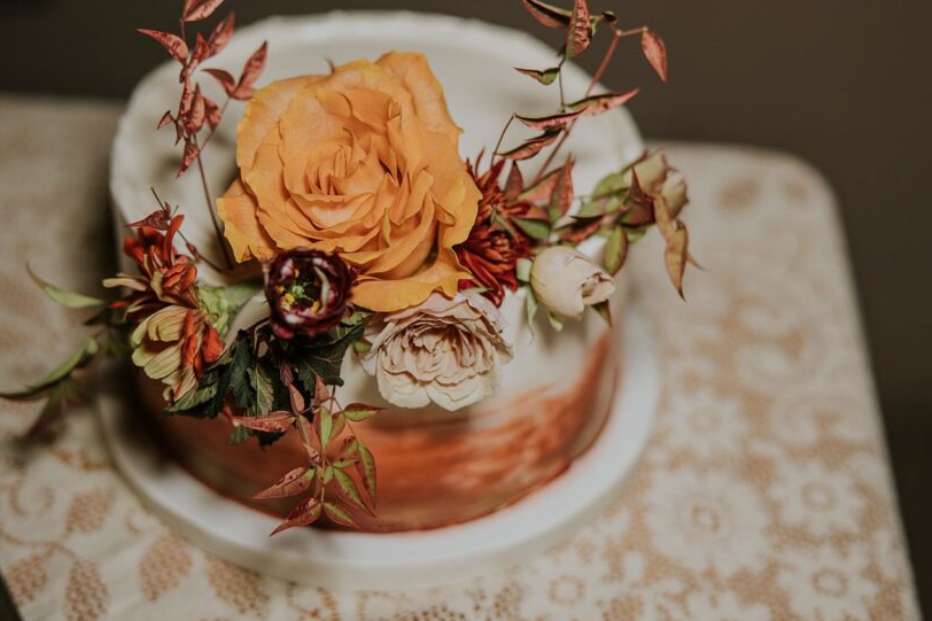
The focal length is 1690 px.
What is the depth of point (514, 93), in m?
0.624
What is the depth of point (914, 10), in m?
0.836
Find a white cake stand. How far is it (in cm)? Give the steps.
Pixel: (391, 550)
Opposite edges: (165, 521), (627, 474)
Span in the image = sqrt((627 - 165)^2 + (521 - 474)^2) = 464 px
True span: about 16.7 cm
Depth = focal length * true span / span in the image = 1690 * 16.7 / 464 = 60.8 cm
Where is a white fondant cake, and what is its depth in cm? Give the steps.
Pixel: (540, 361)
Opposite edges: (286, 17), (517, 497)
Span in the image = sqrt((517 - 286)^2 + (497 - 17)^2) = 533 px
True span: about 19.0 cm
Depth = focal length * true span / span in the image = 1690 * 19.0 / 533 = 60.2 cm
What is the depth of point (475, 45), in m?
0.655
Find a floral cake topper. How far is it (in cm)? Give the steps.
Pixel: (362, 247)
Opposite edges: (14, 397), (663, 77)
Span in the image = sqrt((663 - 14)^2 + (397 - 77)^2) = 724 px
True span: about 22.5 cm
Depth = focal length * true span / span in the image = 1690 * 22.5 / 724 = 52.5 cm
